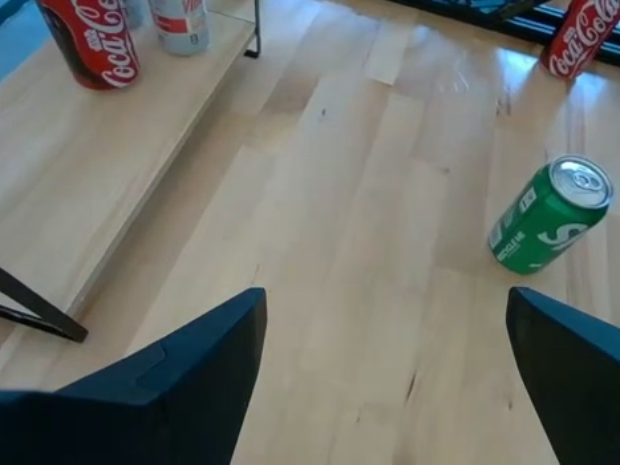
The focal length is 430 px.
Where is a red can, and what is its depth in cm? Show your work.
Pixel: (80, 8)
Opposite edges: (57, 43), (124, 22)
Size in the image = sqrt((124 - 57)^2 + (43 - 22)^2) = 70 px
Actual size ≈ 6.4 cm
Depth = focal length * actual size / size in the image = 430 * 6.4 / 70 = 39.3 cm
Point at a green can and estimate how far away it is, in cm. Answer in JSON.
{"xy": [560, 205], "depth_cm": 34.6}
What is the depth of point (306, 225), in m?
0.442
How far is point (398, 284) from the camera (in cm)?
41.9
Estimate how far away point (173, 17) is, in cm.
44.2
